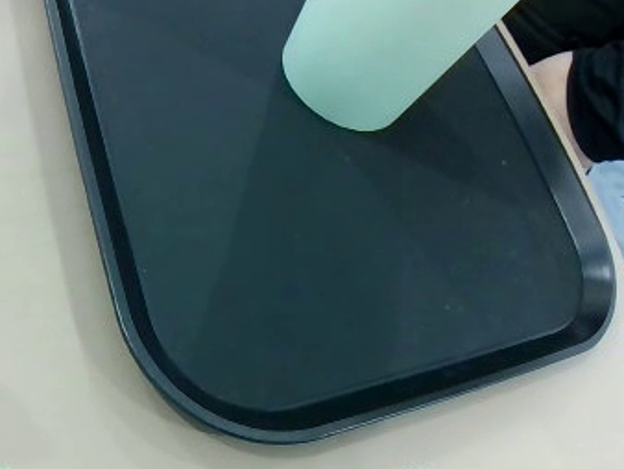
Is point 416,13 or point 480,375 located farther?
point 480,375

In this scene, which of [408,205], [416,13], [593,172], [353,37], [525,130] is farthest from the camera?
[593,172]

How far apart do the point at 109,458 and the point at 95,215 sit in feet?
0.287

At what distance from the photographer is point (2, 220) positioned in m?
0.234

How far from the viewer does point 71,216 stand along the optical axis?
246 millimetres

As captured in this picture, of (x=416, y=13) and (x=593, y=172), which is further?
(x=593, y=172)

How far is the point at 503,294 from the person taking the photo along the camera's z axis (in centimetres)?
31.3

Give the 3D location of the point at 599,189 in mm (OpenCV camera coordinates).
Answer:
(523, -90, 1138)

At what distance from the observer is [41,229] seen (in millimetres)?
239

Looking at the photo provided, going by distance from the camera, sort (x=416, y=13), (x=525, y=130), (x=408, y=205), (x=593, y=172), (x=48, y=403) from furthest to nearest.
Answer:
(x=593, y=172), (x=525, y=130), (x=408, y=205), (x=416, y=13), (x=48, y=403)

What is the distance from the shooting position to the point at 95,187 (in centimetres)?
23.6

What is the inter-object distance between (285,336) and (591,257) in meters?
0.193

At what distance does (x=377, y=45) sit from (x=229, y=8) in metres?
0.095

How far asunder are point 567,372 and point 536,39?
0.344 meters

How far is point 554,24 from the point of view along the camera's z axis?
0.539 metres

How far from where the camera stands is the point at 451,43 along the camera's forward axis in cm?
26.6

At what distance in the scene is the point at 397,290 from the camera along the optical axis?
0.945 ft

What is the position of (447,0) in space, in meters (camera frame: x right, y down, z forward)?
(0.053, -0.089, 0.241)

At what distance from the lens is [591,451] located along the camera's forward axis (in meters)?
0.300

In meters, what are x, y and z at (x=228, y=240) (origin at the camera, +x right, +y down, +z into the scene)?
(-0.033, 0.002, 0.264)

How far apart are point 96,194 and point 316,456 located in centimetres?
12.8

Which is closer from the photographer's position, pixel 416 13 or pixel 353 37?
pixel 416 13

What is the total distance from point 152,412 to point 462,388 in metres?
0.127
